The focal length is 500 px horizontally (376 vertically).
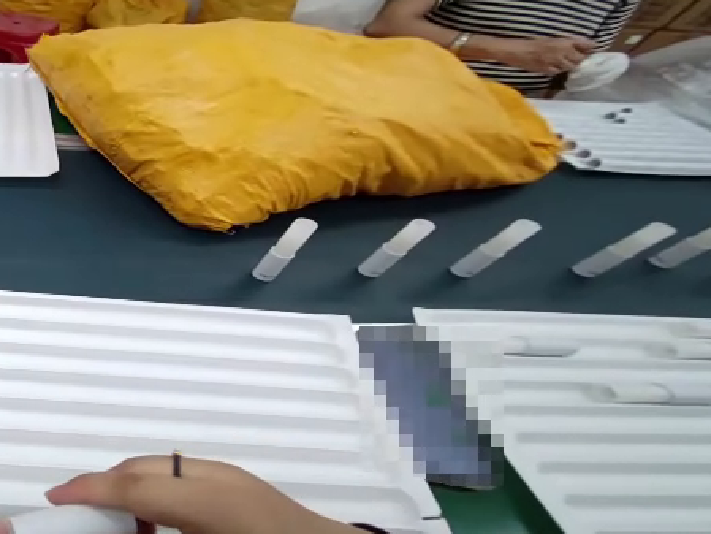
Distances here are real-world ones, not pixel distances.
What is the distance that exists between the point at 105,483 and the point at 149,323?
0.770 ft

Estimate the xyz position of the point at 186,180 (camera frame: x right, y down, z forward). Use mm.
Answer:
(-167, -131, 564)

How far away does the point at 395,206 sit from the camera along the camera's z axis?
842 mm

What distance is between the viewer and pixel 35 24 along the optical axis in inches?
59.76

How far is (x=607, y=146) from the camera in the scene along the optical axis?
1.223 meters

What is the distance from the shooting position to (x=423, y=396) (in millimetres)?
530

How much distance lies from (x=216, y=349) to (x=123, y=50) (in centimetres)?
50.0

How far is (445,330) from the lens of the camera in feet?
2.005

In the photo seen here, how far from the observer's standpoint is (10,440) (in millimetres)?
292

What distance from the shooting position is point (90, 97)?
22.72 inches

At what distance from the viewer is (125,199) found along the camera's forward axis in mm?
589

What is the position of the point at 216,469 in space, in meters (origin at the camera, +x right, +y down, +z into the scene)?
(-0.053, 0.118, 0.224)

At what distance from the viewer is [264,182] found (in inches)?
23.66

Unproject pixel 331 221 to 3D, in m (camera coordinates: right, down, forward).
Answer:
(-0.027, -0.081, 0.750)

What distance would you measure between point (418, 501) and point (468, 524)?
0.291 ft
